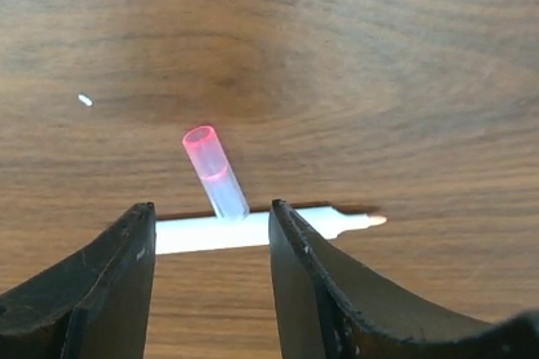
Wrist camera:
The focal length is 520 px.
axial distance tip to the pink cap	1.6 inches
